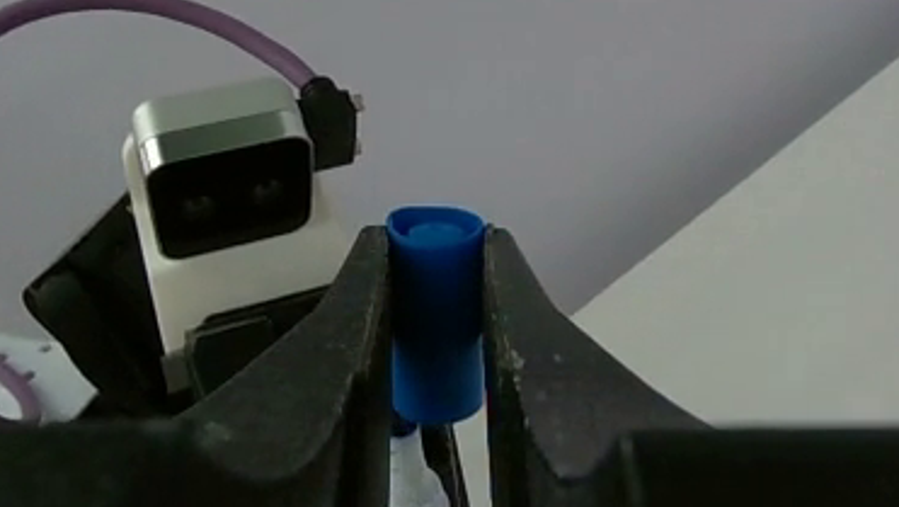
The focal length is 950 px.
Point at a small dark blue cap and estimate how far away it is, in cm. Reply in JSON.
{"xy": [434, 241], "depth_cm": 13.6}
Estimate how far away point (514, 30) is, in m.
0.80
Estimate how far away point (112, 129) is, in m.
0.73
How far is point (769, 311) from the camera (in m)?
0.67
